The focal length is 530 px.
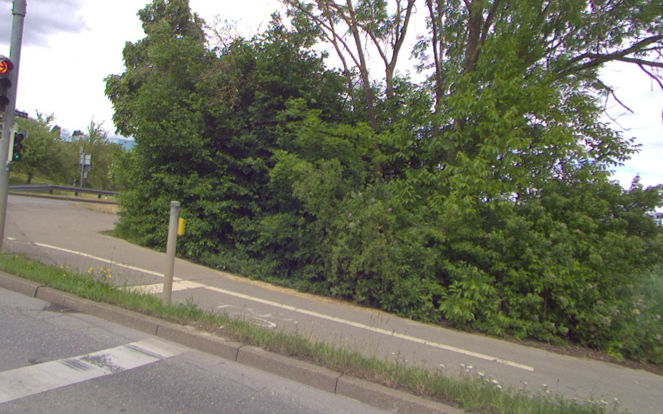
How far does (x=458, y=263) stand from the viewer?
10.1 m

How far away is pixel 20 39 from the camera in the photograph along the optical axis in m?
7.99

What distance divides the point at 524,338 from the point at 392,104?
6.43 m

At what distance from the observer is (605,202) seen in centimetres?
955

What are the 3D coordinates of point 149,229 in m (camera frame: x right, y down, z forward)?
(-4.65, 0.57, 13.19)

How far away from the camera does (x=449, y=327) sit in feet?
30.8

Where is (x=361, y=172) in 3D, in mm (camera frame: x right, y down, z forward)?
(677, -766, 12509)

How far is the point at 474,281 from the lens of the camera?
960 cm

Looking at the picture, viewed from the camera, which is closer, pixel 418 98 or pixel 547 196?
pixel 547 196

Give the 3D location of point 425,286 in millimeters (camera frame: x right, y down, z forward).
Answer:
(1608, 1339, 9616)

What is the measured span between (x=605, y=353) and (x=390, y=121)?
6.65 m

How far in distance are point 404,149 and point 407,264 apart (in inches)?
91.3

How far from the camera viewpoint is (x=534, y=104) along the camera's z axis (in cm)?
1038

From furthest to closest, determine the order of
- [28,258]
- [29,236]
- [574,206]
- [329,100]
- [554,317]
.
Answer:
[329,100]
[29,236]
[574,206]
[554,317]
[28,258]

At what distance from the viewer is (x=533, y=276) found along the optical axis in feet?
31.7

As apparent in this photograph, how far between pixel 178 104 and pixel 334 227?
5.96m

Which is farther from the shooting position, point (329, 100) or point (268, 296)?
point (329, 100)

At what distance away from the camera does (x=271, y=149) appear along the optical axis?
1216cm

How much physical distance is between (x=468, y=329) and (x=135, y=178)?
911 centimetres

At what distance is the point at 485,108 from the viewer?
33.6 ft

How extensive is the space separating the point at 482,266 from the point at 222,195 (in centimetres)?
563

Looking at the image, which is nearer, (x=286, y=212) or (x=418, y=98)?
(x=418, y=98)

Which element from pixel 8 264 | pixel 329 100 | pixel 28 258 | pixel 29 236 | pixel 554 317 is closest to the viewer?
pixel 8 264
